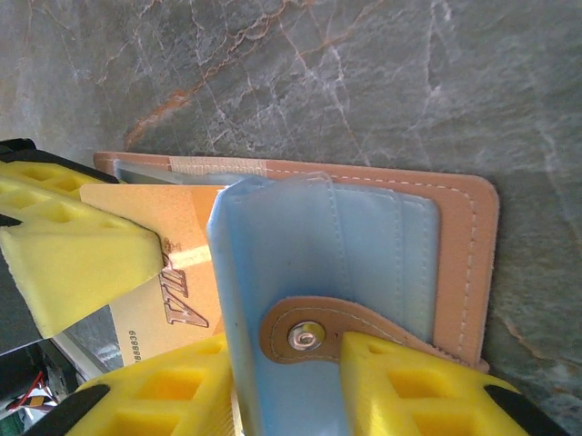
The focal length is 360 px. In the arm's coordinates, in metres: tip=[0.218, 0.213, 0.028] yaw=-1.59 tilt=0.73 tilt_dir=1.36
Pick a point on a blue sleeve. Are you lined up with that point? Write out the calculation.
Blue sleeve: pixel (274, 245)
Where the gripper would land, going straight down: (296, 348)
Error right in the picture ≈ -0.004 m
Error up in the picture ≈ 0.029 m
Picture right, in the arm's axes = (cos(yaw), sin(yaw)) = (cos(-1.59), sin(-1.59)) = (-0.019, -1.000)
Picture up, in the arm's axes = (-sin(yaw), cos(yaw)) = (1.000, -0.019)
Move = error right × picture right + error up × picture up = -0.004 × (-0.019, -1.000) + 0.029 × (1.000, -0.019) = (0.029, 0.003) m
Goal = tip + move = (0.218, 0.213) + (0.029, 0.003) = (0.247, 0.216) m
Distance to move = √(0.029² + 0.003²) = 0.029 m
Lined up (within 0.02 m)? 0.029 ≥ 0.02, so no
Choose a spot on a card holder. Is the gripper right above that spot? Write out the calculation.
Card holder: pixel (463, 235)
Where the gripper would land, going straight down: (296, 348)
Error right in the picture ≈ 0.032 m
Error up in the picture ≈ 0.037 m
Picture right, in the arm's axes = (cos(yaw), sin(yaw)) = (cos(-1.59), sin(-1.59)) = (-0.019, -1.000)
Picture up, in the arm's axes = (-sin(yaw), cos(yaw)) = (1.000, -0.019)
Move = error right × picture right + error up × picture up = 0.032 × (-0.019, -1.000) + 0.037 × (1.000, -0.019) = (0.036, -0.033) m
Goal = tip + move = (0.218, 0.213) + (0.036, -0.033) = (0.254, 0.180) m
Distance to move = √(0.036² + (-0.033)²) = 0.049 m
Lined up (within 0.02 m)? 0.049 ≥ 0.02, so no
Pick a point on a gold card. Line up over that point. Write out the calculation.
Gold card: pixel (173, 235)
Where the gripper would land, going straight down: (296, 348)
Error right in the picture ≈ -0.046 m
Error up in the picture ≈ 0.021 m
Picture right, in the arm's axes = (cos(yaw), sin(yaw)) = (cos(-1.59), sin(-1.59)) = (-0.019, -1.000)
Picture up, in the arm's axes = (-sin(yaw), cos(yaw)) = (1.000, -0.019)
Move = error right × picture right + error up × picture up = -0.046 × (-0.019, -1.000) + 0.021 × (1.000, -0.019) = (0.022, 0.046) m
Goal = tip + move = (0.218, 0.213) + (0.022, 0.046) = (0.240, 0.259) m
Distance to move = √(0.022² + 0.046²) = 0.051 m
Lined up before moving (within 0.02 m)? 0.051 ≥ 0.02, so no
